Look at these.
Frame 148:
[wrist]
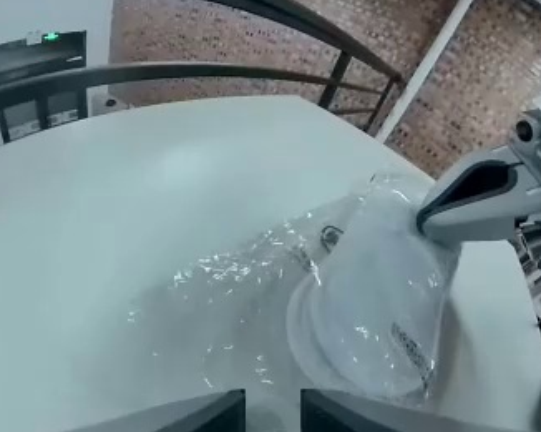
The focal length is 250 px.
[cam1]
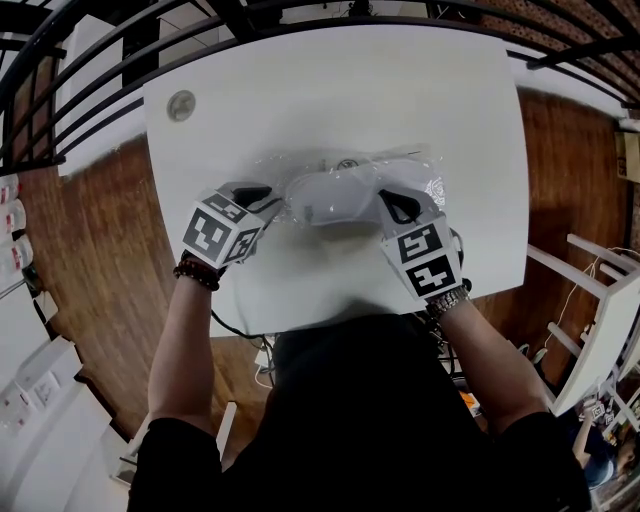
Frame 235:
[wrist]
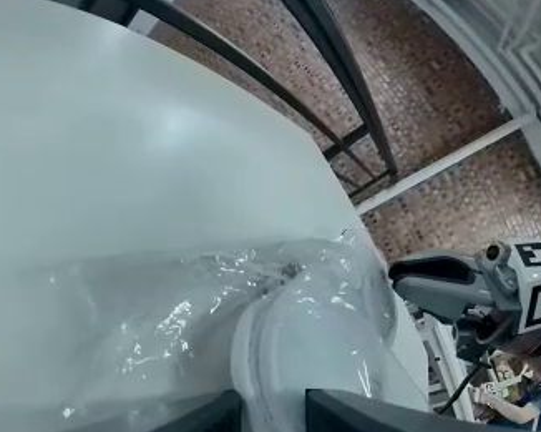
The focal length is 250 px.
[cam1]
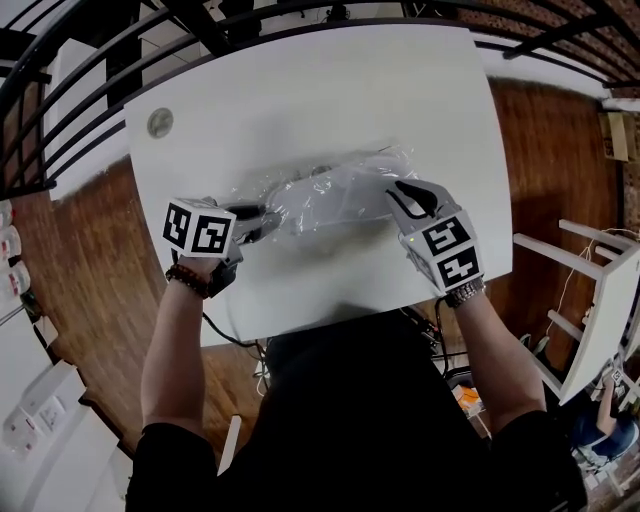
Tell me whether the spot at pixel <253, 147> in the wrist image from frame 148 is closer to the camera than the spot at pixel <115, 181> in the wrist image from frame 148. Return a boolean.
False
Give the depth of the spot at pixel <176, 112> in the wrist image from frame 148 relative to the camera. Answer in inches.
Maybe 12.3in.
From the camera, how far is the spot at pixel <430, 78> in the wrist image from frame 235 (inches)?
Its depth is about 100.0in.
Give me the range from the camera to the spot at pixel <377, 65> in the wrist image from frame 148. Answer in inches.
Approximately 63.8in.
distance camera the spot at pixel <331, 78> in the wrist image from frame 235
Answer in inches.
The camera is 124.8in from the spot at pixel <331, 78> in the wrist image from frame 235.
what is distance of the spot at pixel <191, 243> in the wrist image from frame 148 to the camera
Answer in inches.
I'd say 6.4in.
